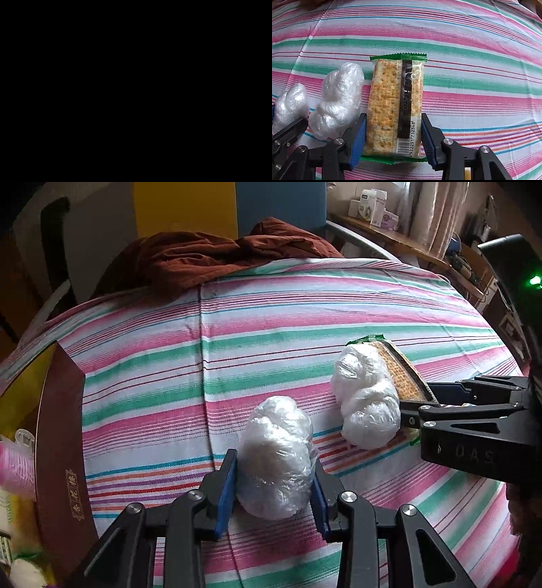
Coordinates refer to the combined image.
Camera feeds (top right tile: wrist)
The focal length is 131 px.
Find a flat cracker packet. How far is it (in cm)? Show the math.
Location: (394, 107)
Edge pixels: (368, 103), (421, 106)
Apparent span = √((421 − 368)² + (106 − 103)²) = 53 px
Physical span ≈ 4.7 cm
Depth = focal length × physical span / apparent span = 131 × 4.7 / 53 = 11.6 cm
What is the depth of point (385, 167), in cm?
10.6
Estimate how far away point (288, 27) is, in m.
0.21
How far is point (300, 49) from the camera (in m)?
0.17
